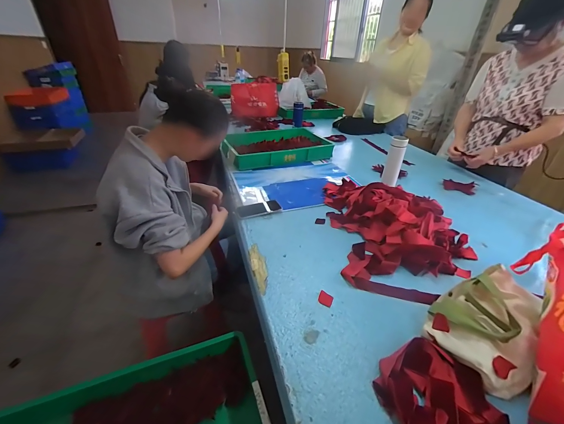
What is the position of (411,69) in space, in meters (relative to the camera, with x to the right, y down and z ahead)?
(0.831, -0.908, 1.648)

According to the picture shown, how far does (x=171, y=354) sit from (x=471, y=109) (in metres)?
1.707

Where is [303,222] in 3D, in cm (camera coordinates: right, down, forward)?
(7.7, 3.6, 91.1)

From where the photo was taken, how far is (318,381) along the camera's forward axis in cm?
46.4

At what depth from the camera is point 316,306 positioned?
0.603 meters

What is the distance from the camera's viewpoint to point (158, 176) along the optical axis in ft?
2.217

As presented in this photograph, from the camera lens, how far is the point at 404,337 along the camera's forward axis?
53.4 centimetres

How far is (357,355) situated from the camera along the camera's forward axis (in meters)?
0.507

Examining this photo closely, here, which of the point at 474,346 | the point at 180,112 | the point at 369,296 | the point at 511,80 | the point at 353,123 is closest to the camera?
the point at 474,346

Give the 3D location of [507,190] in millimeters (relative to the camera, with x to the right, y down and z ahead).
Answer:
(977, -92, 1118)

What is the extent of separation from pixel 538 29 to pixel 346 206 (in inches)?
40.56

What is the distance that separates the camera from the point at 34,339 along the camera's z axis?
1180 millimetres

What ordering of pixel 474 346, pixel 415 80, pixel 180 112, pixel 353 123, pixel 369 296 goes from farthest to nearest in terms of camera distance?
pixel 353 123
pixel 415 80
pixel 180 112
pixel 369 296
pixel 474 346

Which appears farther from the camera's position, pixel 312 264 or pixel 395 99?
pixel 395 99

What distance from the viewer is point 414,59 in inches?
64.38

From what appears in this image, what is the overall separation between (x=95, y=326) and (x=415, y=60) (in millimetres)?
2300

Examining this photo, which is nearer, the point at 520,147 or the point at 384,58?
the point at 520,147

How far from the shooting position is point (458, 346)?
1.577 feet

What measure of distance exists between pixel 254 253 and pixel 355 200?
44.2 centimetres

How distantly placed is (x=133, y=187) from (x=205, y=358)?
475mm

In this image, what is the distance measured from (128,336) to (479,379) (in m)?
1.361

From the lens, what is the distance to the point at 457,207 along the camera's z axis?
1.063 meters

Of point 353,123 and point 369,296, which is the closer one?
point 369,296
